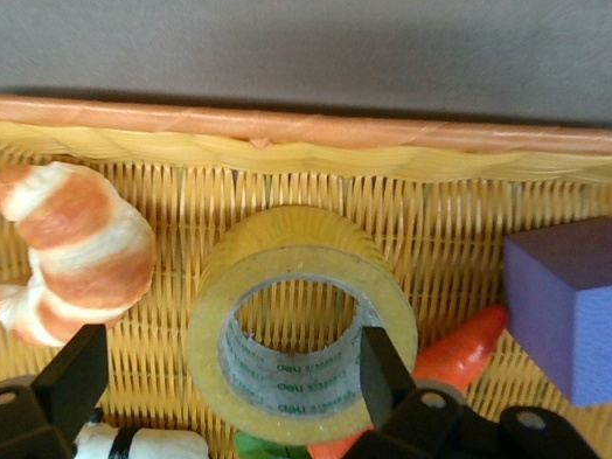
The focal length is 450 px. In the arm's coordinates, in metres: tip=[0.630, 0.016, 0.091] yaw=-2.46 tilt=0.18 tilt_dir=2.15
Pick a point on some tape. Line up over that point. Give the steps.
Tape: at (293, 400)
Where the gripper would land: (241, 293)
Gap right in the picture ~ 0.024 m
Gap up in the picture ~ -0.071 m
Picture right, in the arm's axes = (cos(yaw), sin(yaw)) = (cos(-2.46), sin(-2.46)) = (-0.777, -0.630)
Picture up, in the arm's axes = (-sin(yaw), cos(yaw)) = (0.630, -0.777)
Move = gap right * picture right + gap up * picture up = 0.024 * (-0.777, -0.630) + (-0.071) * (0.630, -0.777) = (-0.063, 0.040) m
Target = tip + move = (0.630, 0.016) + (-0.063, 0.040) = (0.567, 0.056) m
Length of the move = sqrt((-0.063)**2 + 0.040**2) = 0.075 m
Lined up to begin with (within 0.02 m)? 0.075 >= 0.02, so no
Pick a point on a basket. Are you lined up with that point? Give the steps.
Basket: at (436, 189)
Where the gripper would land: (241, 293)
Gap right in the picture ~ 0.102 m
Gap up in the picture ~ 0.036 m
Picture right, in the arm's axes = (cos(yaw), sin(yaw)) = (cos(-2.46), sin(-2.46)) = (-0.777, -0.630)
Picture up, in the arm's axes = (-sin(yaw), cos(yaw)) = (0.630, -0.777)
Move = gap right * picture right + gap up * picture up = 0.102 * (-0.777, -0.630) + 0.036 * (0.630, -0.777) = (-0.057, -0.092) m
Target = tip + move = (0.630, 0.016) + (-0.057, -0.092) = (0.573, -0.076) m
Length of the move = sqrt((-0.057)**2 + (-0.092)**2) = 0.108 m
Lined up (within 0.02 m)? 0.108 >= 0.02, so no
